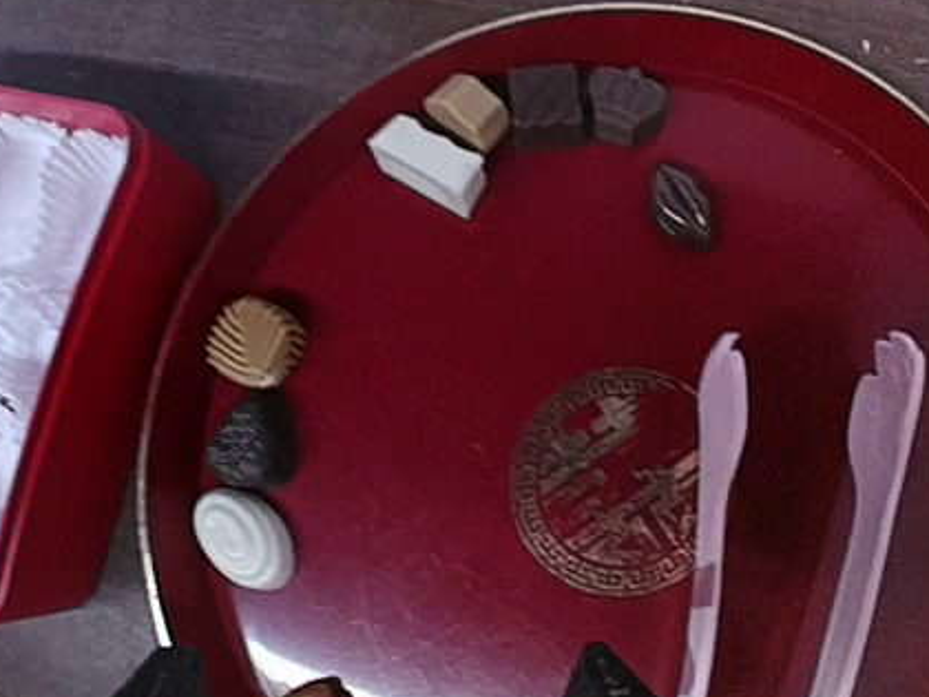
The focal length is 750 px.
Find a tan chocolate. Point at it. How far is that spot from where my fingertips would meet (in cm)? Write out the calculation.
Where the fingertips would meet: pixel (379, 684), depth ≈ 9.2 cm
Tan chocolate: pixel (461, 105), depth ≈ 23.5 cm
Ahead = object depth − fingertip depth = 23.5 − 9.2 = 14.3 cm
Right of the fingertips ≈ 2.8 cm
Down from the fingertips ≈ -11.1 cm
Distance = √(ahead² + right² + down²) = √(14.3² + 2.8² + (-11.1)²) = 18.3 cm
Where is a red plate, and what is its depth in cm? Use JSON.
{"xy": [476, 344], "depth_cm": 23.6}
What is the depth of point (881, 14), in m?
0.226
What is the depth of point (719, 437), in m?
0.178
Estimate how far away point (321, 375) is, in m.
0.248
